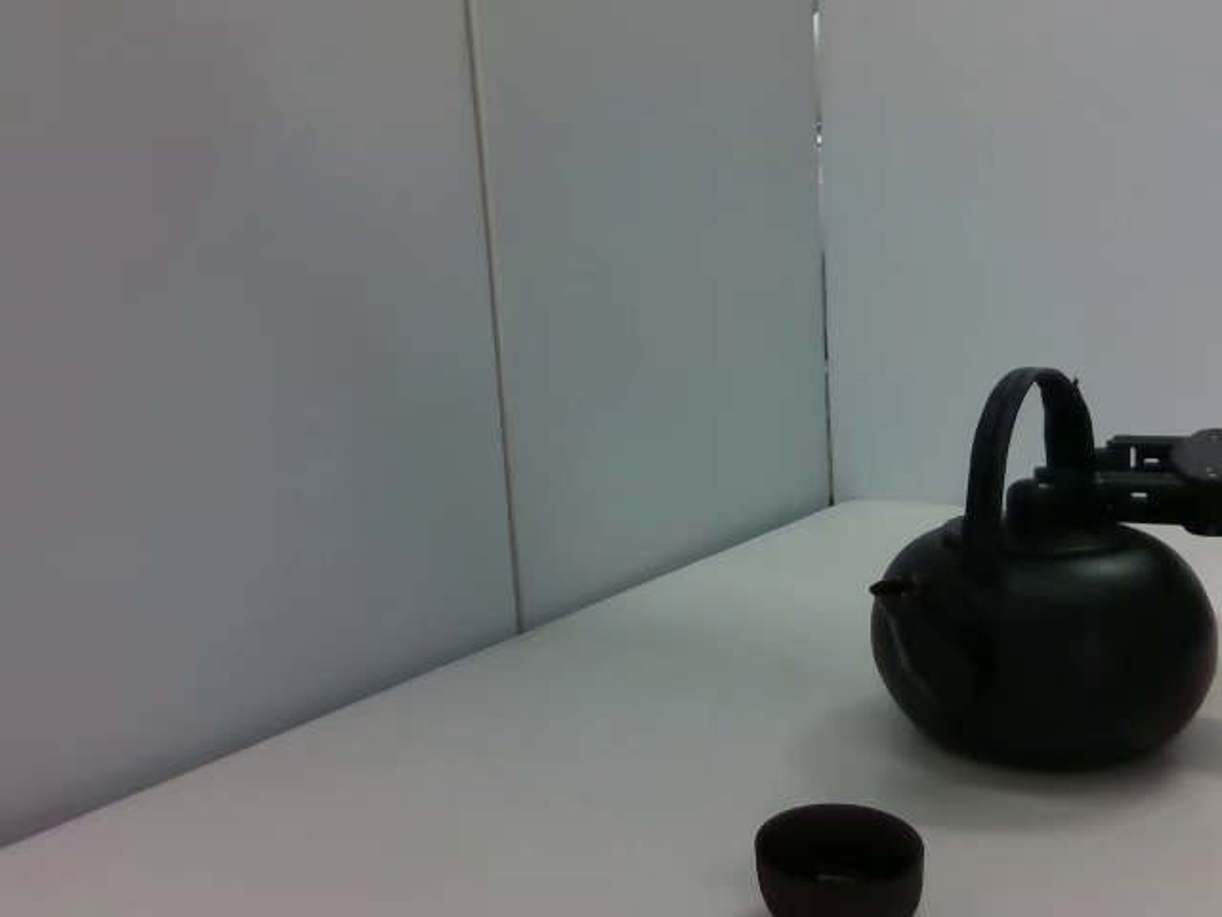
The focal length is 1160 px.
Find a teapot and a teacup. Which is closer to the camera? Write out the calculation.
Teapot: at (1041, 640), depth ~ 43.3 cm
Teacup: at (839, 862), depth ~ 38.5 cm
Compare the depths: 38.5 < 43.3
Answer: teacup
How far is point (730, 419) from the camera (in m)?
0.861
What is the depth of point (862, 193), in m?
0.927
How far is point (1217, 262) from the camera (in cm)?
79.3
